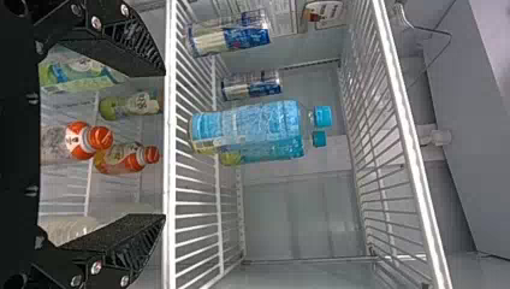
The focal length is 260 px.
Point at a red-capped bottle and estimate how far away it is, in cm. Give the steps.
Pixel: (71, 141)
Edges: (74, 122), (78, 160)
Size in pixels = √((78 − 74)² + (160 − 122)²) = 38 px
Actual size ≈ 6.1 cm
Distance from the camera = focal length × actual size / size in pixels = 260 × 6.1 / 38 = 41.7 cm
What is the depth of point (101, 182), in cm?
58.7
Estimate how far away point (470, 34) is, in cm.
45.5
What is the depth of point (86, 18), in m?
0.112
